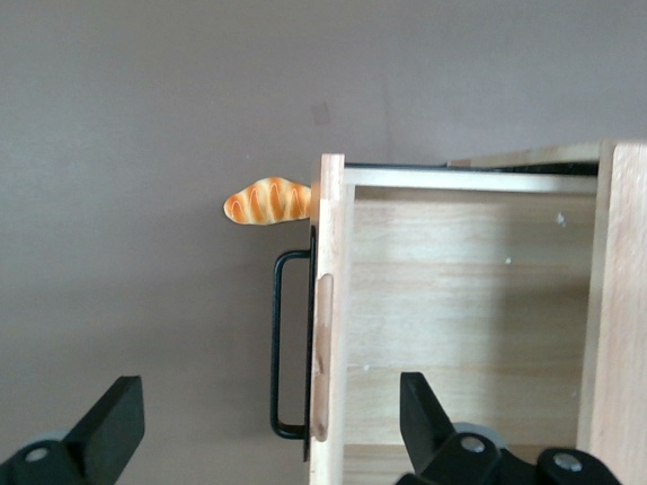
- In a straight line, how far is the toy from the fingertips? A rough figure will do.
- about 43 centimeters
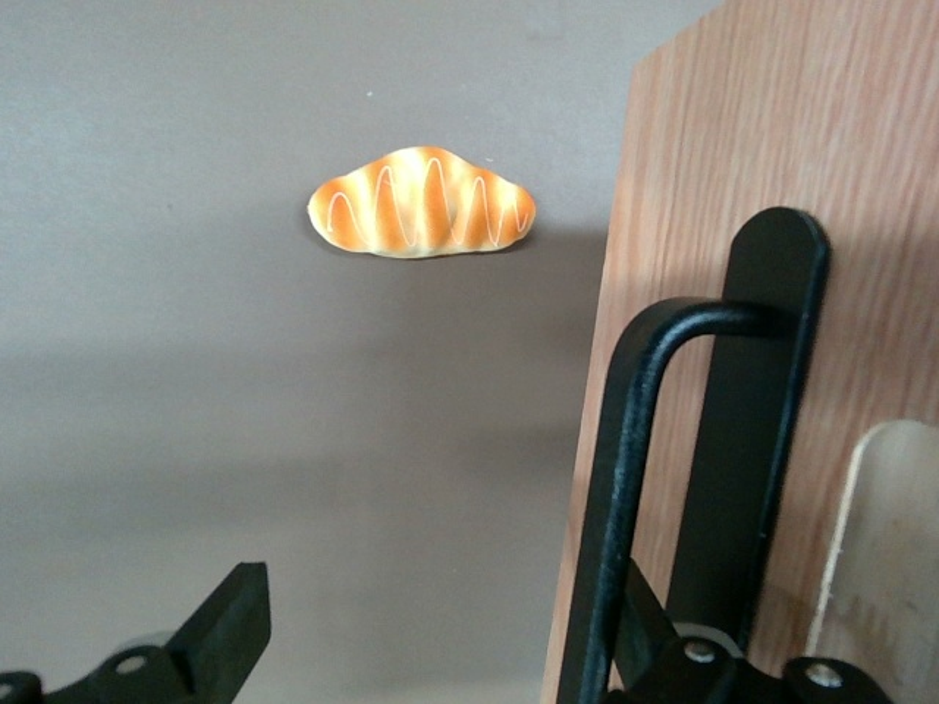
- In a straight line, how far is the black handle @ (x=697, y=484) from the fingertips? A rough figure will do.
- about 8 centimeters
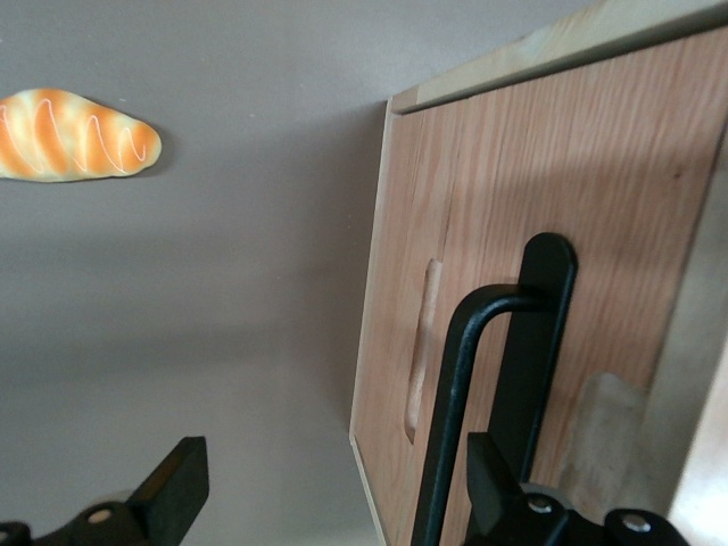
- In a straight line, how far is the orange striped bread roll from the fingertips? A rough figure will do.
- about 29 centimeters
